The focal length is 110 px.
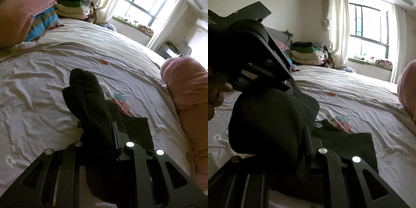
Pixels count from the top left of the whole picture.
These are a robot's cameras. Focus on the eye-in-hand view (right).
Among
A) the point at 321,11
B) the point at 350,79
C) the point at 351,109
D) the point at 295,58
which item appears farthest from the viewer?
the point at 321,11

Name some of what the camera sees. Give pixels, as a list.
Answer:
- window (370, 32)

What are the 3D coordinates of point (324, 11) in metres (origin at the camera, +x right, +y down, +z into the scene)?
(0.416, -2.313, 2.048)

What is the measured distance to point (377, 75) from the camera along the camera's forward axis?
2396 millimetres

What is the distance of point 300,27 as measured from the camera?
229.8 cm

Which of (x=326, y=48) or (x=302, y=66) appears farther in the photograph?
(x=326, y=48)

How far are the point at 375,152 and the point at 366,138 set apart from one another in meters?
0.052

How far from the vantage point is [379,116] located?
423 millimetres

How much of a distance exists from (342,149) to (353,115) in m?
0.200

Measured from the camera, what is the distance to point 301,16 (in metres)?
2.205

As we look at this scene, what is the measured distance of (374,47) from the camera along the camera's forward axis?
2.664 metres

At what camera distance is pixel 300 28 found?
2326 millimetres

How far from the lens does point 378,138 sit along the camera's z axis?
300mm

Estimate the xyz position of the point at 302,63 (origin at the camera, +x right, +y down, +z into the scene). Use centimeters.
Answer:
(-14.7, -66.4, 173.8)

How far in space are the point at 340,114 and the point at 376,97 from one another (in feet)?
1.307

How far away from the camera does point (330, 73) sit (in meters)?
1.218

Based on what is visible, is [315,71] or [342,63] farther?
[342,63]

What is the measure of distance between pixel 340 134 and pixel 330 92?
14.20 inches
